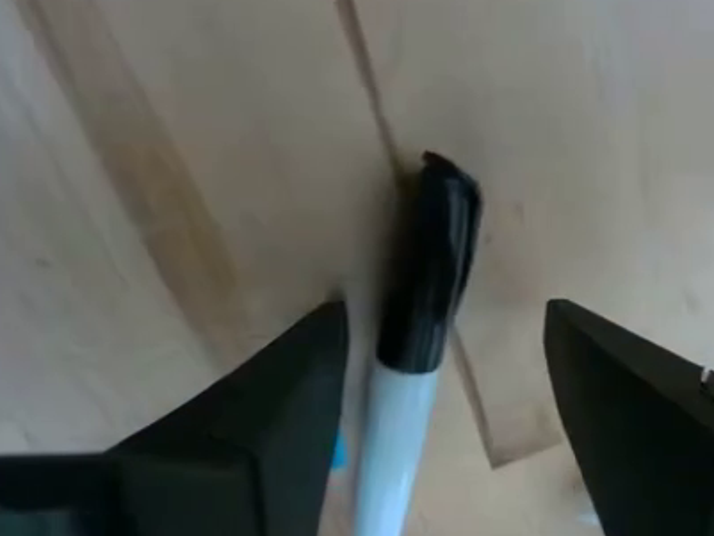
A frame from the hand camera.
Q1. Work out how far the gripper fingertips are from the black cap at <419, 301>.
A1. approx. 1.5 centimeters

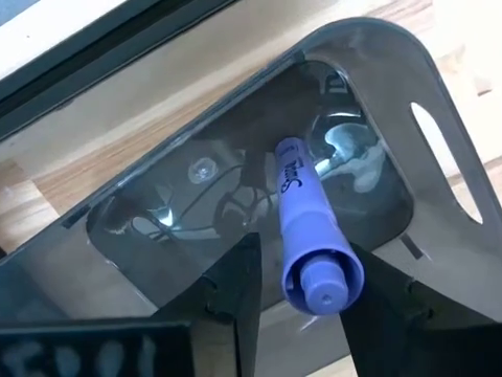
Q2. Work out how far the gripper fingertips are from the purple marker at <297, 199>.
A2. approx. 1.7 centimeters

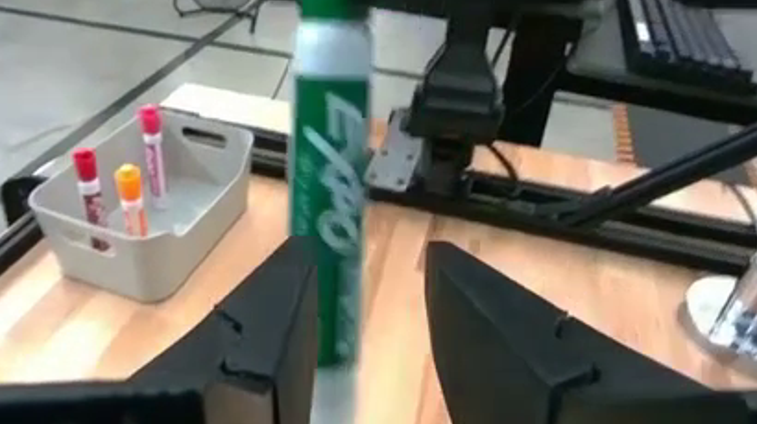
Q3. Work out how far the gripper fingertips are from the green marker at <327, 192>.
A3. approx. 1.9 centimeters

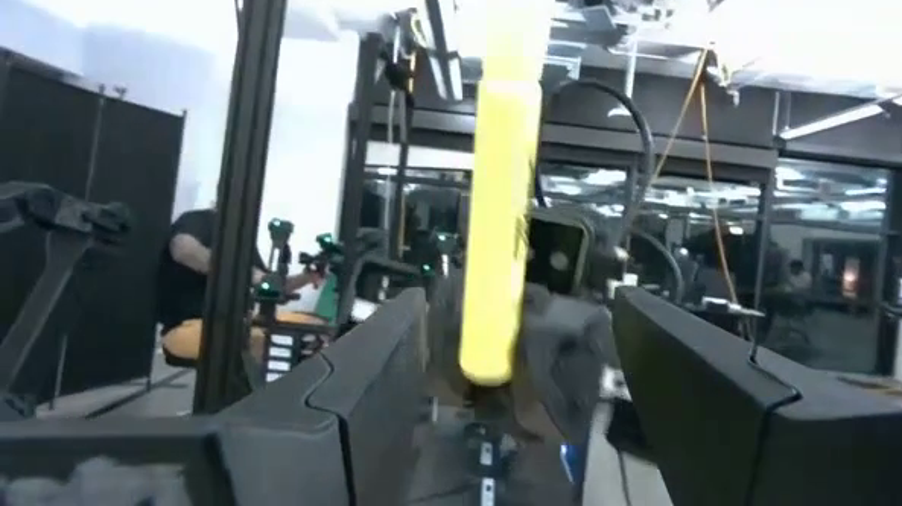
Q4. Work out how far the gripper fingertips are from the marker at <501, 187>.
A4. approx. 4.2 centimeters

